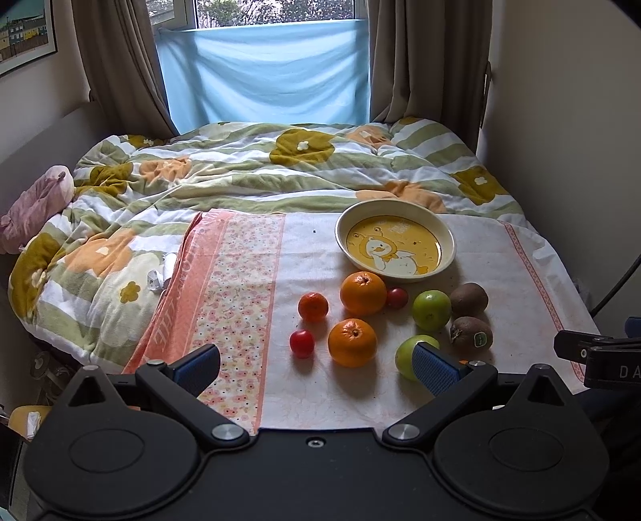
| the point at 306,402 camera depth (mm) | 318 |
| lens-to-point at 126,291 distance (mm) | 675 |
| the point at 126,291 to the point at 306,402 dist (mm) | 613 |
| the point at 382,35 camera depth (mm) | 982 |
| camera range to the point at 508,301 (mm) | 400 |
| the point at 341,263 depth (mm) | 465 |
